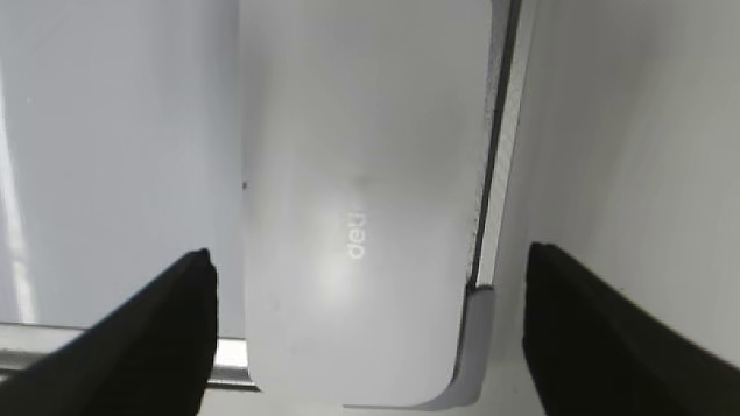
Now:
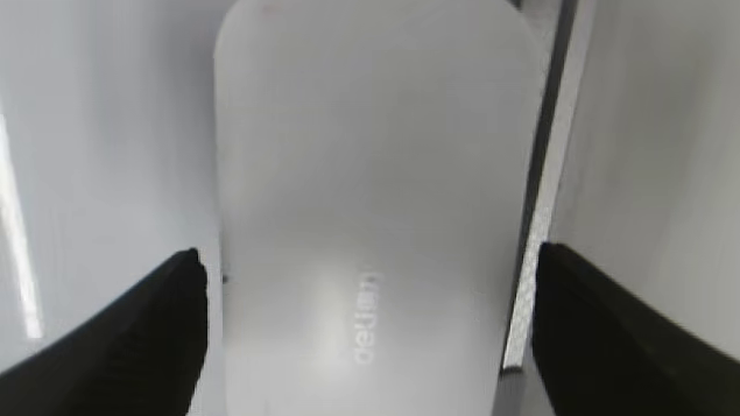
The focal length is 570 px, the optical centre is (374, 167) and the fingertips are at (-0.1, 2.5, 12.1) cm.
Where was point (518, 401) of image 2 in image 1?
[488, 316]
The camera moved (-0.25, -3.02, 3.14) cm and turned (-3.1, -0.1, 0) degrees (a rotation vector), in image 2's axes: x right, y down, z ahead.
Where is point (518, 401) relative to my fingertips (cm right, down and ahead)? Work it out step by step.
Same point in image 1: (488, 316)
Lens distortion: small
With the camera's turn undone = (488, 316) rotated by (3.1, 0.1, 0) degrees = (488, 284)
Disparity in y = 284 - 401 = -117 px
Pixels from centre = 284 - 167 = 117 px
Depth = (focal length · move down - pixels from centre · move ahead) / disparity = (570 · (-3.02) - 117 · 3.14) / (-117) = (-1721.4 - 367.38) / (-117) = -2088.78 / (-117) = 17.9 cm
Right of the camera = (x - centre x) · depth / focal length = (518 - 374) · 17.9 / 570 = 4.5 cm
Down from the camera = (y - centre y) · depth / focal length = (401 - 167) · 17.9 / 570 = 7.3 cm
From the fingertips = (right, down, depth) - fingertips = (4.5, 7.3, 17.9) - (-0.1, 2.5, 12.1) = (4.6, 4.8, 5.8) cm
Between the fingers? no
